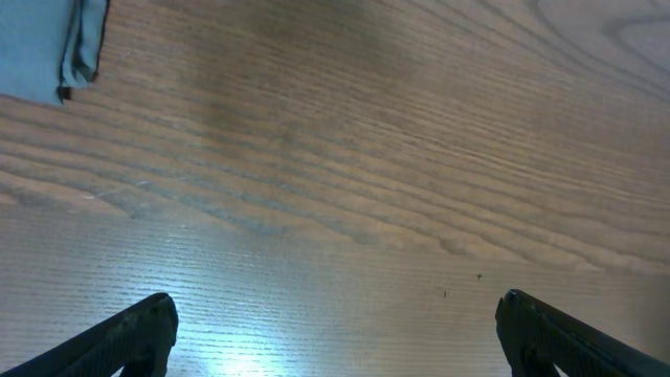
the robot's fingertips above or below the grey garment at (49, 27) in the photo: below
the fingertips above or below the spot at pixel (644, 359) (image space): above
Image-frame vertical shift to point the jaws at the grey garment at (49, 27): up
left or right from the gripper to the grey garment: left
